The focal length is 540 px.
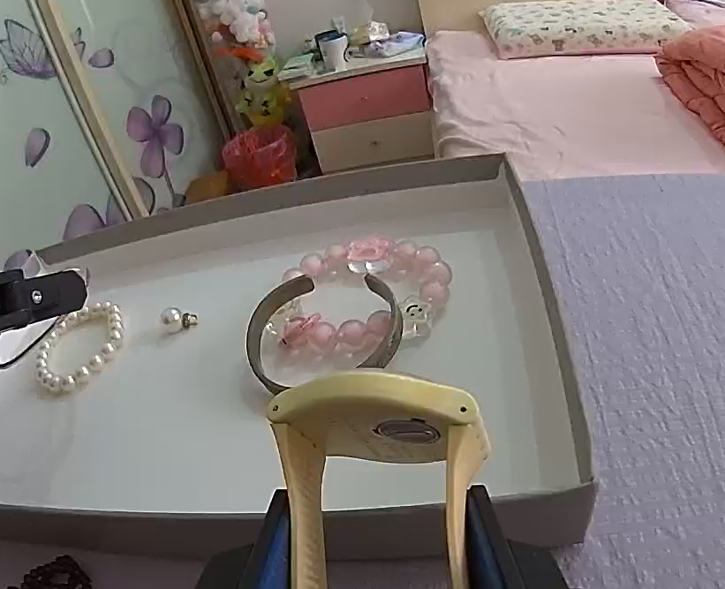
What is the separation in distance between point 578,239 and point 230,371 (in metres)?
0.185

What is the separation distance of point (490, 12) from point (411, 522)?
1.903 metres

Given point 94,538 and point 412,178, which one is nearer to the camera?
point 94,538

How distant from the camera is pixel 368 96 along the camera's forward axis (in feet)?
5.908

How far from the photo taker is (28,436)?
243 mm

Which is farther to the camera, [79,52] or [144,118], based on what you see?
[144,118]

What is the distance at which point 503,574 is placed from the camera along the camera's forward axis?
76 millimetres

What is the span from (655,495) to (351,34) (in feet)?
6.529

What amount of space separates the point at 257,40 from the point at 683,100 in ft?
4.784

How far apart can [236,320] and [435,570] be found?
0.542ft

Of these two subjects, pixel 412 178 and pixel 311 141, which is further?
pixel 311 141

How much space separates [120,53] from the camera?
1.498m

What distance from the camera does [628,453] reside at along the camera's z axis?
0.544 feet

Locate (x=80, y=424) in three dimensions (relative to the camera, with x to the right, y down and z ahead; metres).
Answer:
(-0.140, 0.060, 0.239)

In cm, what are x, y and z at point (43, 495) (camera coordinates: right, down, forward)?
(-14.8, 8.7, 20.7)

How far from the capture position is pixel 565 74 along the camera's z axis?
1.341 metres

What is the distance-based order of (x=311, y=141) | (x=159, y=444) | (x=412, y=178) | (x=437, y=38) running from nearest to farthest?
(x=159, y=444) < (x=412, y=178) < (x=437, y=38) < (x=311, y=141)

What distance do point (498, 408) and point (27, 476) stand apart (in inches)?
8.71

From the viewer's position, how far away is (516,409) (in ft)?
0.622

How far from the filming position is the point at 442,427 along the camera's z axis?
4.28 inches

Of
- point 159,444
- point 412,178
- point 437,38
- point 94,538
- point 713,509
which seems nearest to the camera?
point 713,509

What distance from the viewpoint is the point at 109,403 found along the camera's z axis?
0.246 metres

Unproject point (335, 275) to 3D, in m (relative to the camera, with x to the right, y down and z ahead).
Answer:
(-0.014, -0.010, 0.275)
